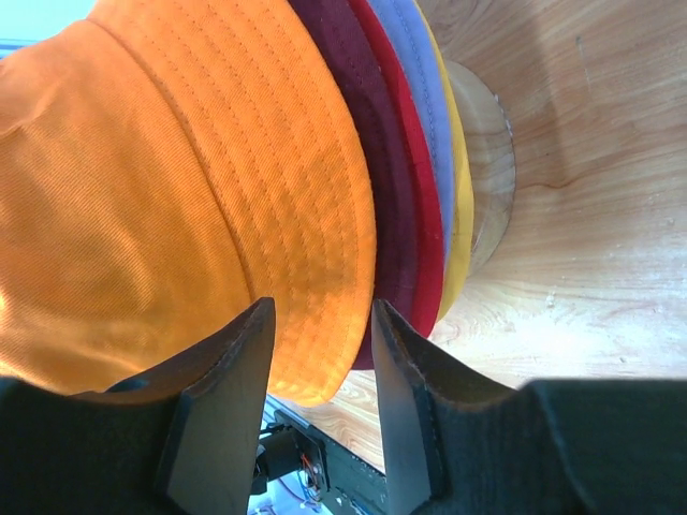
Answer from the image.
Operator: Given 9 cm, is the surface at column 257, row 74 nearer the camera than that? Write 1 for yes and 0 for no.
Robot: 0
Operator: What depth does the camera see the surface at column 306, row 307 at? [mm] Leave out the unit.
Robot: 166
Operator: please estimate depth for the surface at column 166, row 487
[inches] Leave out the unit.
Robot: 2.5
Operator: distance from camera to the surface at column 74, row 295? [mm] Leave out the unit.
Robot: 126
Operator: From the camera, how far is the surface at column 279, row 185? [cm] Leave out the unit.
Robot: 14.2
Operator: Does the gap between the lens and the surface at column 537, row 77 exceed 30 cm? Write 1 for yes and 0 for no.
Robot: 0
